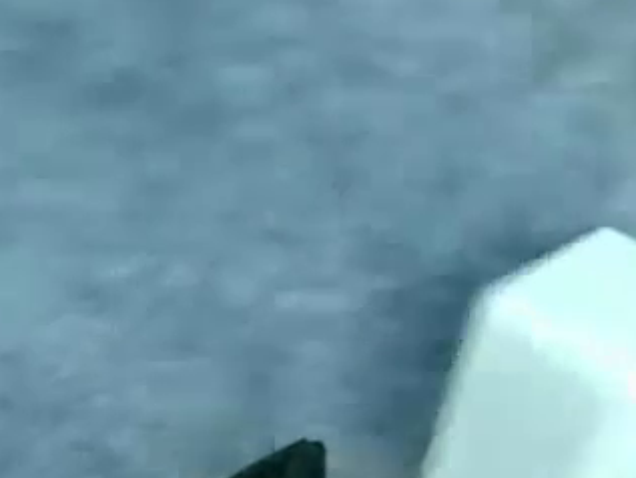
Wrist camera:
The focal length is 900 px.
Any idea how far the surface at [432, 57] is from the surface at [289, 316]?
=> Approximately 3.9 cm.
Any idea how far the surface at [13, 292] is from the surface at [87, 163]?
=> Best guess: 2.2 cm.
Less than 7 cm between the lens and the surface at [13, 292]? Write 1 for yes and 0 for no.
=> 0
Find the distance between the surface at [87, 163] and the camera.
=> About 11.3 cm.
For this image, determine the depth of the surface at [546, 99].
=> It's 10.8 cm away.
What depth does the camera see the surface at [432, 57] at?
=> Its depth is about 10.6 cm.
